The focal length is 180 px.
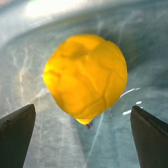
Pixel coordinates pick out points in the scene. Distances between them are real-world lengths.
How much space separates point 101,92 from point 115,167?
149 millimetres

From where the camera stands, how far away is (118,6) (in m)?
0.142

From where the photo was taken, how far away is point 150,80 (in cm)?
16.0

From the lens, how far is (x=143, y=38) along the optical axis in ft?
0.480

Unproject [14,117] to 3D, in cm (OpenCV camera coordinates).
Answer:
(-4.3, 2.1, 11.2)

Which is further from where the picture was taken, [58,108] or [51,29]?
[58,108]

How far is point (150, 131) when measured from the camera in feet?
0.321

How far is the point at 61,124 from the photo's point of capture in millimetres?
230

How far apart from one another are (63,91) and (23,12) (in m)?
0.100

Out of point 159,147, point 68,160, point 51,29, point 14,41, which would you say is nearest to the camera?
point 159,147

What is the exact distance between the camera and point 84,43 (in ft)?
0.443

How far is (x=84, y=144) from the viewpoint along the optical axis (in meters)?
0.232

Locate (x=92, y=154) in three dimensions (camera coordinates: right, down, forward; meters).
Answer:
(0.012, 0.091, 0.234)

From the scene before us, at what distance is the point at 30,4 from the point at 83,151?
0.600 ft

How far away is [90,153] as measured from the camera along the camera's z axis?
0.235 meters

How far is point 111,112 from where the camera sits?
19.2cm

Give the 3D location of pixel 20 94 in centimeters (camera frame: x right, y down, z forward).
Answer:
(-8.0, 1.3, 23.2)

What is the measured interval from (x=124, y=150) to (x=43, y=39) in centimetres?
15.2

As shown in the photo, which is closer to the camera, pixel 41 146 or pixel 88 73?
pixel 88 73

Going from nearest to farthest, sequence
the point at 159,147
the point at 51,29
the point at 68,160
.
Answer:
the point at 159,147 < the point at 51,29 < the point at 68,160

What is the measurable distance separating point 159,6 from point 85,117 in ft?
0.319

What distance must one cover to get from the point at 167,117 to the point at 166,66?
52 millimetres

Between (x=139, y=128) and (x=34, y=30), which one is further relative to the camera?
(x=34, y=30)
